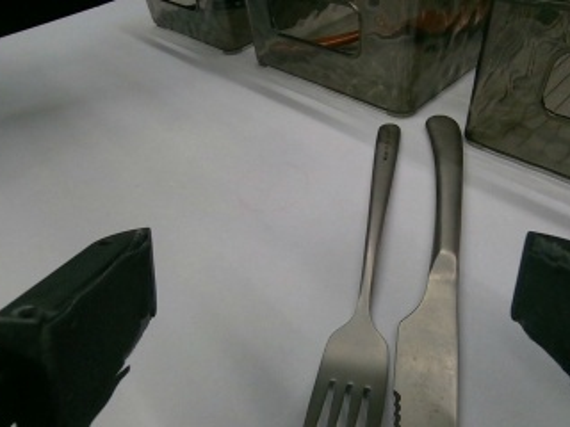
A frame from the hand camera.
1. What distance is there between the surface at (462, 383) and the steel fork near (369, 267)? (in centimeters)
Roughly 5.4 cm in a straight line.
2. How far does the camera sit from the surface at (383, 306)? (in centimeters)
15.1 cm.
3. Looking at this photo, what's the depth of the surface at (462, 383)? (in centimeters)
The camera is 12.6 cm from the surface at (462, 383).
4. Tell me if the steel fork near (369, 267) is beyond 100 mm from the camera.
yes
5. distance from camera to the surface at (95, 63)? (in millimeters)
Roughly 375 mm.
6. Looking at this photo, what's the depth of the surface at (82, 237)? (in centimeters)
The surface at (82, 237) sits about 20.6 cm away.
